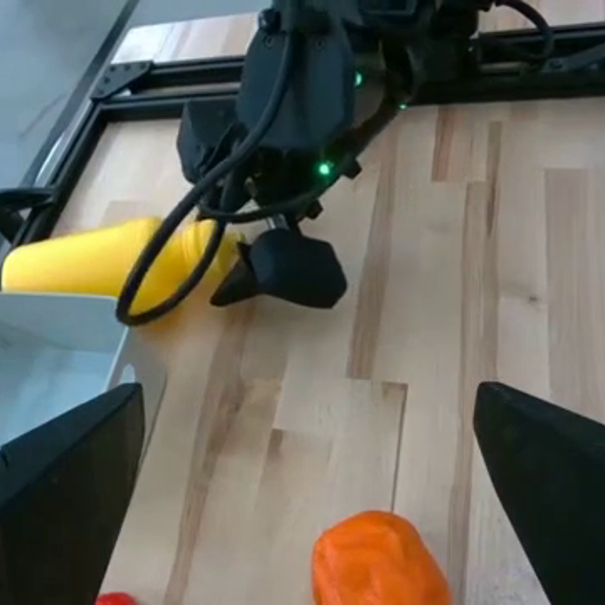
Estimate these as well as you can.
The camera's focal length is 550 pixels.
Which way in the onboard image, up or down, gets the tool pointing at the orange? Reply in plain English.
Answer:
Go down to aim at the orange.
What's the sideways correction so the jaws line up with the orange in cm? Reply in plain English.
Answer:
4.7 cm right, more or less.
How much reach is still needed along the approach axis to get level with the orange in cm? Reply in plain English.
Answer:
Something like 10.9 cm.
